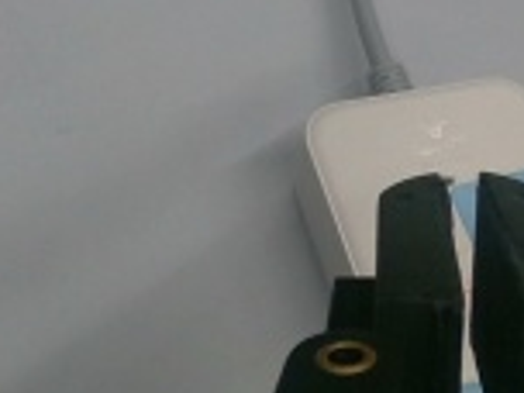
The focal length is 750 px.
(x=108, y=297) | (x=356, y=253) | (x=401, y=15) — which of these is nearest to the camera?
(x=356, y=253)

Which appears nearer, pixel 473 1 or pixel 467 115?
pixel 467 115

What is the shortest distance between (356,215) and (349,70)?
0.249 ft

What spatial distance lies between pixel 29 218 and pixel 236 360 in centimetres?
6.7

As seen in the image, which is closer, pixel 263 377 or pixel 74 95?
pixel 263 377

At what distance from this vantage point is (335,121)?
19.7cm

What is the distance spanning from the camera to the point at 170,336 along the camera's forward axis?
0.640 feet

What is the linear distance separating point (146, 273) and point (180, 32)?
0.085m

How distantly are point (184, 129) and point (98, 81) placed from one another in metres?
0.030

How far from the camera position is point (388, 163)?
192 millimetres

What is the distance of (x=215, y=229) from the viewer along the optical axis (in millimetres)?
211

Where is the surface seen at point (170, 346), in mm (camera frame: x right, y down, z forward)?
(-22, 37, 194)

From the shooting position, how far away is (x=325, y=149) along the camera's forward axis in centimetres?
19.3

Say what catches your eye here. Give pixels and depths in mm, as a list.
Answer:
- strip (436, 129): 198 mm

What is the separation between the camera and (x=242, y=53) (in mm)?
244

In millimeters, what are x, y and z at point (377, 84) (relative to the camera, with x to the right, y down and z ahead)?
(35, -33, 219)

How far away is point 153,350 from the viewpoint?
0.193m

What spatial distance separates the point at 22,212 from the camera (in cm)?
21.1
